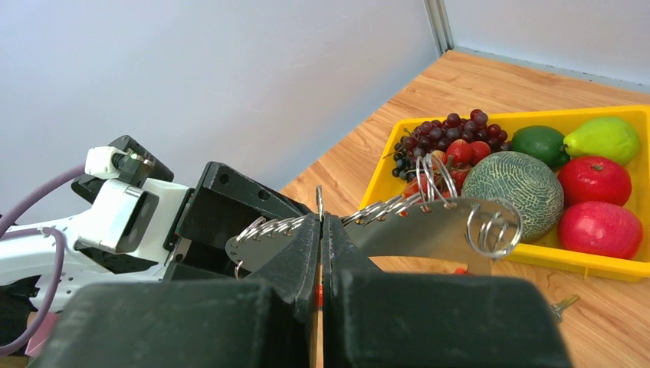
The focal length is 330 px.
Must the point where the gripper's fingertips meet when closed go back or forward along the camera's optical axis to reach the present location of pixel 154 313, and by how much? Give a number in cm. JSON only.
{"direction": "back", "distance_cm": 11.7}

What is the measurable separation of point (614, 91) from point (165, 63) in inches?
30.73

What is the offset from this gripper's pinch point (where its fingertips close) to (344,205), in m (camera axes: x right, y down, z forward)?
(0.052, 0.028, 0.515)

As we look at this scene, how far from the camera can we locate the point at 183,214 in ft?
0.76

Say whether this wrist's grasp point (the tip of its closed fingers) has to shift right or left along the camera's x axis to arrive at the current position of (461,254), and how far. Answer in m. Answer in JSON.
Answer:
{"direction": "right", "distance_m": 0.073}

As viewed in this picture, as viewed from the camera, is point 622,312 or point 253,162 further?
point 253,162

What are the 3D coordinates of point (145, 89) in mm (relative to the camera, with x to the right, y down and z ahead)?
(-331, -174, 612)

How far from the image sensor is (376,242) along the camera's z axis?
162 millimetres

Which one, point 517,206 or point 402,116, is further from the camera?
point 402,116

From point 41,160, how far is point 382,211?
69.0 cm

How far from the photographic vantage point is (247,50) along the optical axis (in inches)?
26.02

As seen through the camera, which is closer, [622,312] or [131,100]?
[622,312]

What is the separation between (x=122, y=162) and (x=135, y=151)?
2.91 inches

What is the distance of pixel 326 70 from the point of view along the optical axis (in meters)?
0.76

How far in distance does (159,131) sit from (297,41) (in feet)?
1.12

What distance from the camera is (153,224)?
0.22 m

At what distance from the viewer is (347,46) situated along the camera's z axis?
29.62 inches

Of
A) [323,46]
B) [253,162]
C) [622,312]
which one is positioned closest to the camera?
[622,312]

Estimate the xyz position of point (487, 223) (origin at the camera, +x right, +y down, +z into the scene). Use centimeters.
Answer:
(7.5, 1.9, 14.8)

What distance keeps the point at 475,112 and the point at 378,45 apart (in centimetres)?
34.7

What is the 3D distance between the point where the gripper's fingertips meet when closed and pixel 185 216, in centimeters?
11.8

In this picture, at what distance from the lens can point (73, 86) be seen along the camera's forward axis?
56.3 cm

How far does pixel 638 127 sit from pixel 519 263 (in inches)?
9.32

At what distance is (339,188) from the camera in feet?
2.30

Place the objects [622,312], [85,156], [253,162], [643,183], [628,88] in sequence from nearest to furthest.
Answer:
[622,312], [643,183], [628,88], [85,156], [253,162]

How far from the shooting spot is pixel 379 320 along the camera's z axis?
0.03 metres

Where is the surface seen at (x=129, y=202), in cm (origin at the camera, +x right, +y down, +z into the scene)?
(-12.3, 1.3, 20.8)
